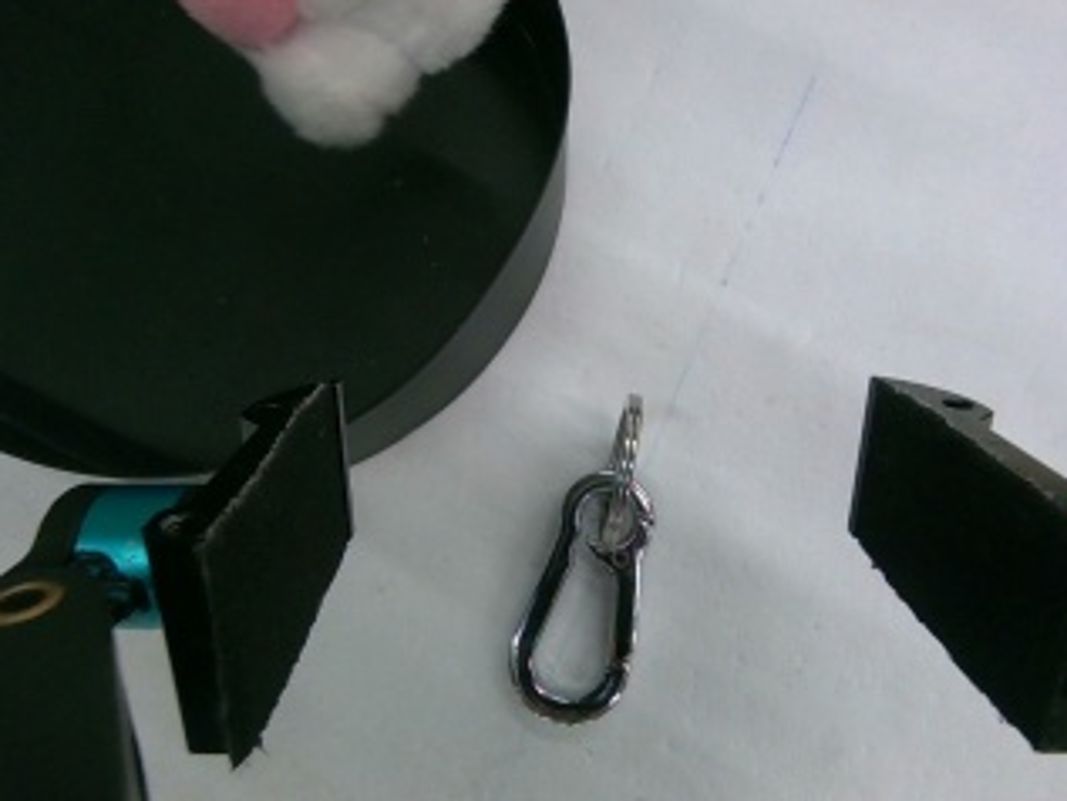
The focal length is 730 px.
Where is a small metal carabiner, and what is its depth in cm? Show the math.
Location: (621, 540)
Opposite edges: (550, 718), (638, 453)
Size in pixels = √((638 - 550)² + (718 - 453)²) = 279 px
True size ≈ 5.5 cm
Depth = focal length × true size / size in pixels = 730 × 5.5 / 279 = 14.4 cm
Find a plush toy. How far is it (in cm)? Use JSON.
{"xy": [338, 48], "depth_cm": 11.0}
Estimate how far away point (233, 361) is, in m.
0.162
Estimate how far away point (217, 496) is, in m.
0.073
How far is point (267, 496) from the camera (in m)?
0.078
